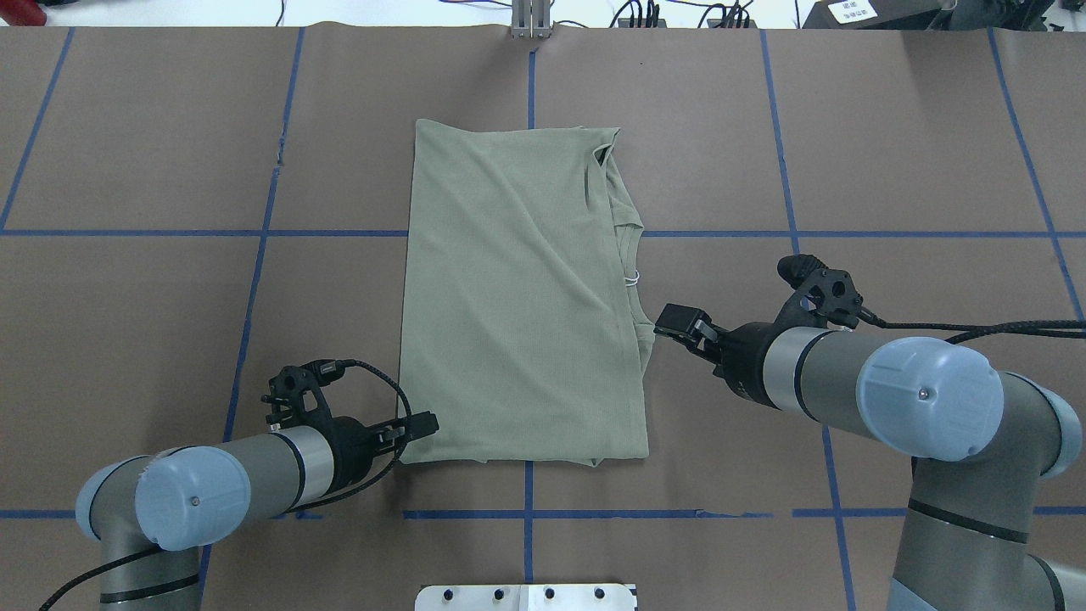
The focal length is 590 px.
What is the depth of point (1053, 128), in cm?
97.8
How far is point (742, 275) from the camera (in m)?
0.881
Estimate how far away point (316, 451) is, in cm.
56.4
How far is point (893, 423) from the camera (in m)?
0.379
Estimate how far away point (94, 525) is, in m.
0.522
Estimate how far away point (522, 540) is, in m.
0.744
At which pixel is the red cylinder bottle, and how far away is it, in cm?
(16, 13), 112.2 cm
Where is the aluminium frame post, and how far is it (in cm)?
(530, 19), 99.1 cm
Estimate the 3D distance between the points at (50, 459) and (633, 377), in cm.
76.7
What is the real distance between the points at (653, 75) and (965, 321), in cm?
61.1
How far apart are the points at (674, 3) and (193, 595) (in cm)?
124.2
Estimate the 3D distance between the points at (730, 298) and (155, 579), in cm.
74.2
